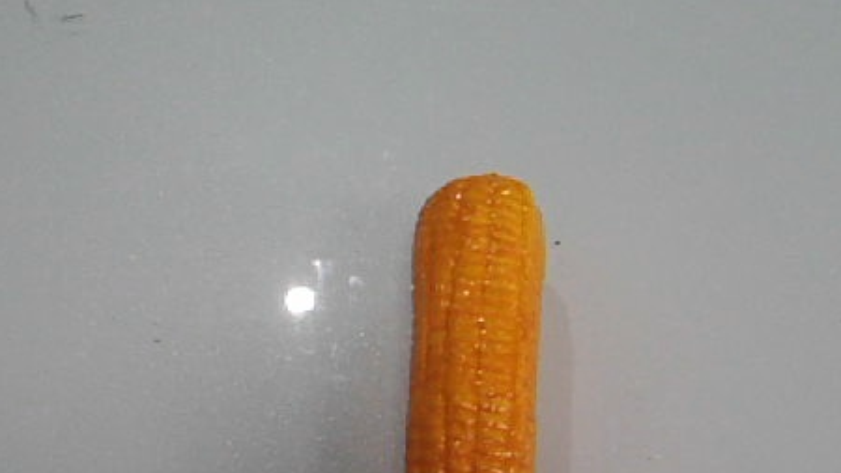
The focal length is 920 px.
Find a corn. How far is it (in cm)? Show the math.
Location: (481, 232)
Opposite edges: (411, 381), (536, 386)
Apparent span = √((536 − 411)² + (386 − 381)²) = 125 px
Real span ≈ 3.8 cm
Distance from the camera = focal length × real span ÷ apparent span = 920 × 3.8 ÷ 125 = 28.0 cm
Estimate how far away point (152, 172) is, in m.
0.366
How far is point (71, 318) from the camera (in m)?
0.334
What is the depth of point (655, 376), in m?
0.310
